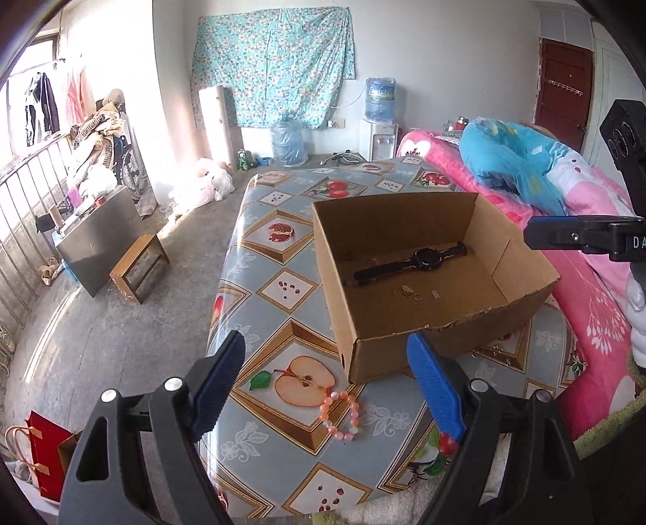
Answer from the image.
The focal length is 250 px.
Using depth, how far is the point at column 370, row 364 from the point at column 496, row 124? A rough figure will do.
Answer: Close to 83cm.
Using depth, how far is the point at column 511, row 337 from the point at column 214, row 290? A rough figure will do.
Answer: Close to 103cm.
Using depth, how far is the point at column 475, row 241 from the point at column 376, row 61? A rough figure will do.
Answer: Close to 201cm.
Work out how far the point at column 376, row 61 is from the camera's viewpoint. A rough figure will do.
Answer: Maybe 147cm.
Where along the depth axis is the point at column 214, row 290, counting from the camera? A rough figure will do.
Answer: The point at column 214, row 290 sits about 100cm away.
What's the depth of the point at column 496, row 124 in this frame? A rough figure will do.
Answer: Looks like 55cm.
